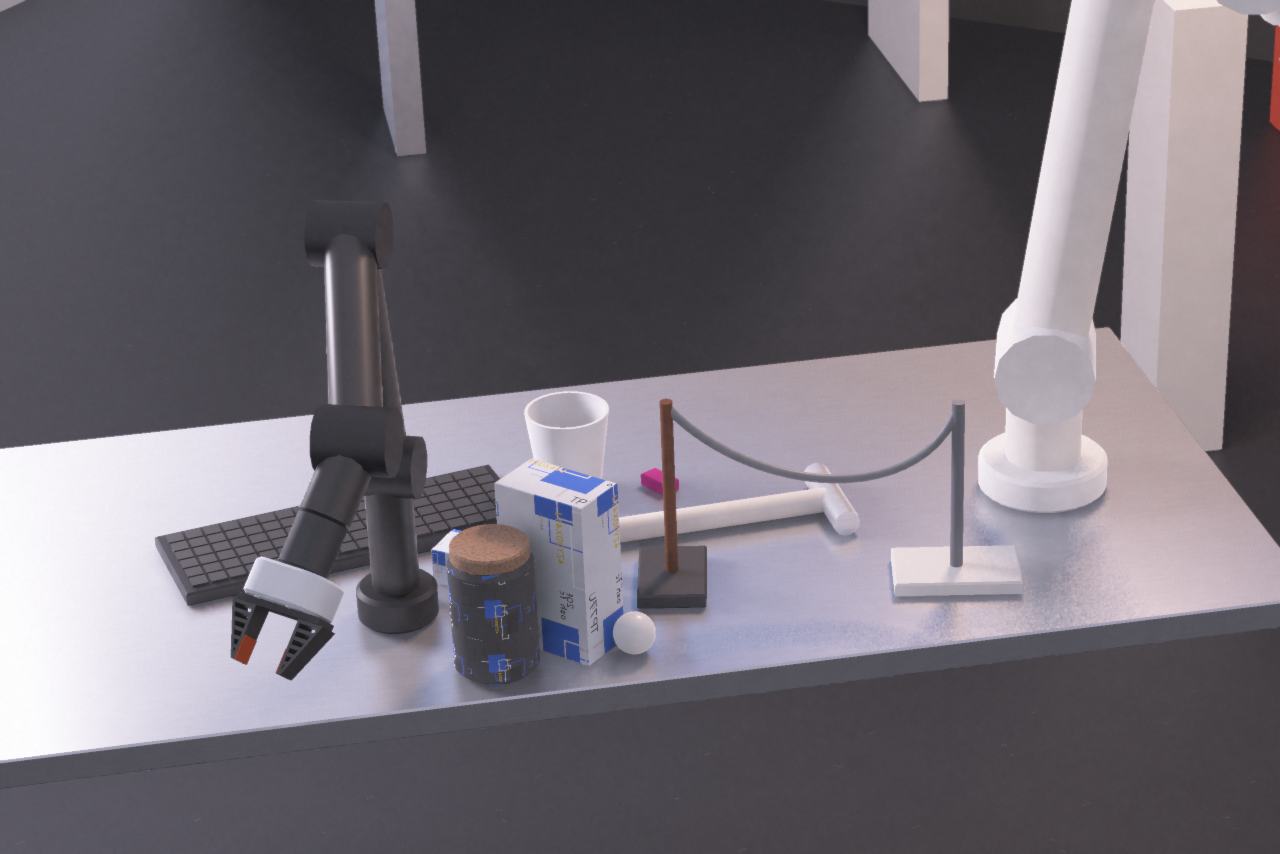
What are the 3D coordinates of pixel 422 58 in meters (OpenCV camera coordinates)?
(-0.453, -0.768, 6.026)

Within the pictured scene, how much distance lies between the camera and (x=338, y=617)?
2.778 meters

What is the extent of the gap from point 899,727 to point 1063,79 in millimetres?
1177

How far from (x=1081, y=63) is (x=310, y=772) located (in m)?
1.460

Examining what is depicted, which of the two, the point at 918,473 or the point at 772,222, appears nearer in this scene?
the point at 918,473

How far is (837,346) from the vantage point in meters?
4.699

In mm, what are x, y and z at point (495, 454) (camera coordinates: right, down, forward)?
(-154, 29, 3072)

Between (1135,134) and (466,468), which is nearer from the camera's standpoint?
(466,468)

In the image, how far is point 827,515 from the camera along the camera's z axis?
289.9 centimetres

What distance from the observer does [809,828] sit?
3490 millimetres

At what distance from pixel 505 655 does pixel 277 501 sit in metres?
0.457

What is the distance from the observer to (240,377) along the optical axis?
4679mm

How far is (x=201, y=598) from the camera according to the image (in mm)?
2809

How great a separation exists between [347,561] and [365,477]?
478 mm

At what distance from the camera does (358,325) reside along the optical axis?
2455 mm

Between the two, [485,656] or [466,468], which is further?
[466,468]

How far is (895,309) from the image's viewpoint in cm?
482.0
